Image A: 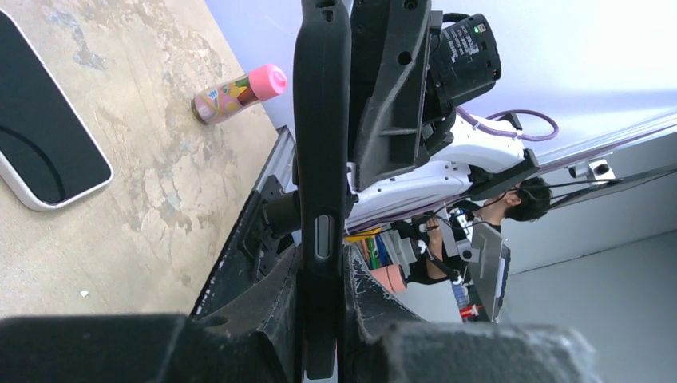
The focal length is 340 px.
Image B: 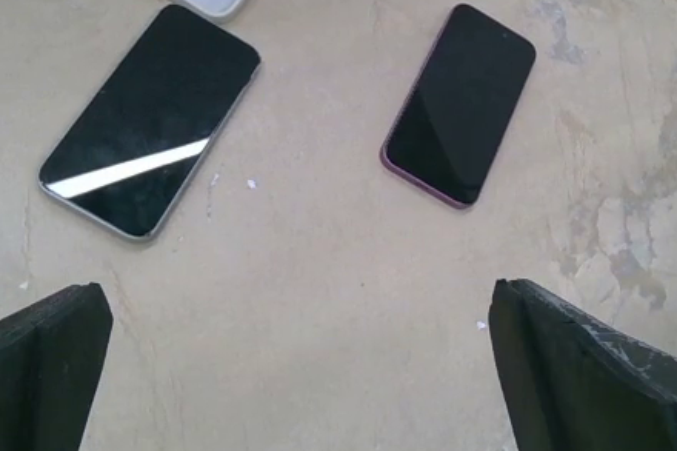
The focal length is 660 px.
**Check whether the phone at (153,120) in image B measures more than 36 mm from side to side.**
Yes

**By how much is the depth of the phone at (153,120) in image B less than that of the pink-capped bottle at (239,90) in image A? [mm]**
72

